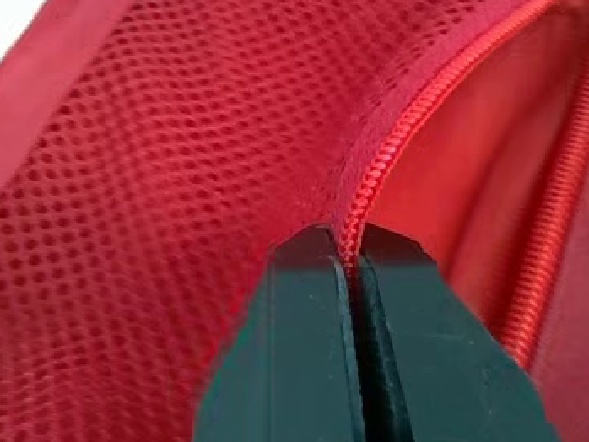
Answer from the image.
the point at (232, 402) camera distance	6 cm.
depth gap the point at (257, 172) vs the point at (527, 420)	7 cm.
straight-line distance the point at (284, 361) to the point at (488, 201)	7 cm.
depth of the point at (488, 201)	13 cm.
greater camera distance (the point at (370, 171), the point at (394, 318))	The point at (370, 171).
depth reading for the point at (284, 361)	6 cm.
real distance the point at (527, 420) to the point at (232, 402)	3 cm.
